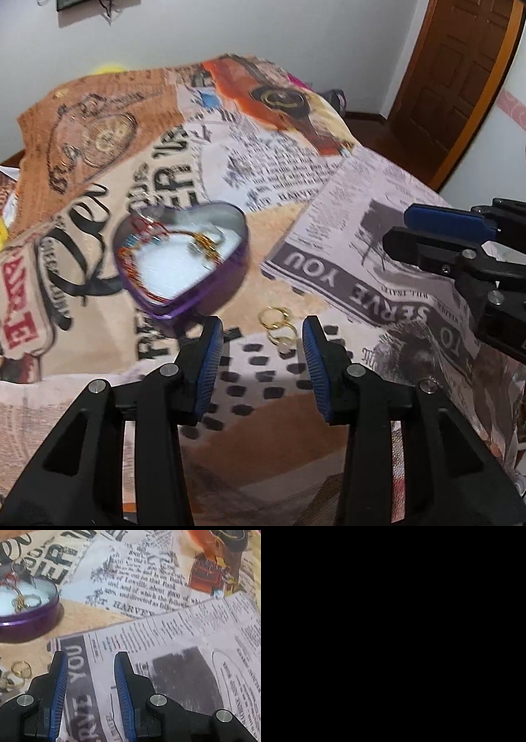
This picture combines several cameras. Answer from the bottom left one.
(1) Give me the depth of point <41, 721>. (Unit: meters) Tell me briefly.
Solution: Measured from the camera, point <41, 721> is 0.071 meters away.
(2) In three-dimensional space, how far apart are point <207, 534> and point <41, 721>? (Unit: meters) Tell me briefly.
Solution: A straight line from point <207, 534> to point <41, 721> would be 0.573 meters long.
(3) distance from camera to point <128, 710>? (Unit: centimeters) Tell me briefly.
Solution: The camera sees point <128, 710> at a depth of 8.3 centimeters.
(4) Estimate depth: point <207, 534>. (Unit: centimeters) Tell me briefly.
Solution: The camera is separated from point <207, 534> by 50.7 centimeters.
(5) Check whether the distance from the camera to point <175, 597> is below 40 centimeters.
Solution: Yes
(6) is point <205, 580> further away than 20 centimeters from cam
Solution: Yes
